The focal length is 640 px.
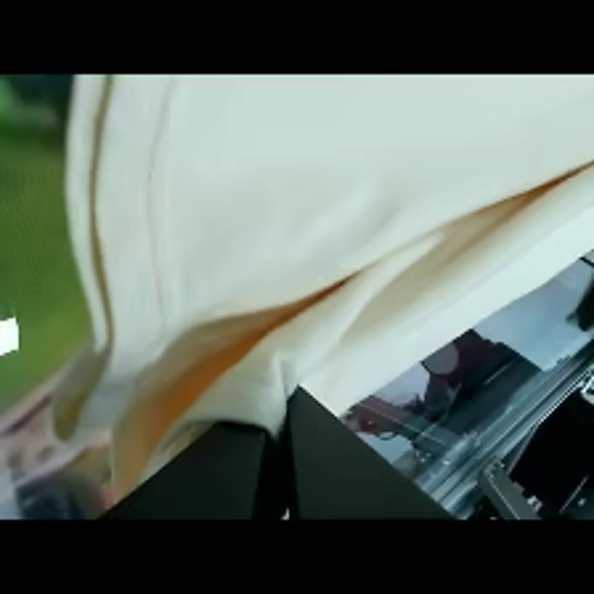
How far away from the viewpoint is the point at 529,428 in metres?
0.73

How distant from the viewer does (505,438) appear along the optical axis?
2.308 ft

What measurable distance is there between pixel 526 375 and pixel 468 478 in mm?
122

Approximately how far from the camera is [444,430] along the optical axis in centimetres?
56.3

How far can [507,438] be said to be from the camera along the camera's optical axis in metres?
0.70

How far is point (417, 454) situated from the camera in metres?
0.55

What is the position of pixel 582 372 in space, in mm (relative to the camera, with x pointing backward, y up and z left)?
(-810, -83, -388)

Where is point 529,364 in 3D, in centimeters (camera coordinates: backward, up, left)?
(-63.6, -5.7, -25.2)

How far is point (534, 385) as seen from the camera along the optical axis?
26.73 inches

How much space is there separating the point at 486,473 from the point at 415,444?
0.17 meters

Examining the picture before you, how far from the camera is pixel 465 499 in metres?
0.73

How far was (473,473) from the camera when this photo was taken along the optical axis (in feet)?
2.17

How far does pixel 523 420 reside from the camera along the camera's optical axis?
0.72 metres

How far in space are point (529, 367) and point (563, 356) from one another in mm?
91

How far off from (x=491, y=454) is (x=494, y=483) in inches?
1.47

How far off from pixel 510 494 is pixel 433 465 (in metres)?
0.12

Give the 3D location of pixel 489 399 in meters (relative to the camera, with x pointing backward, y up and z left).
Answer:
(-0.603, -0.087, -0.201)
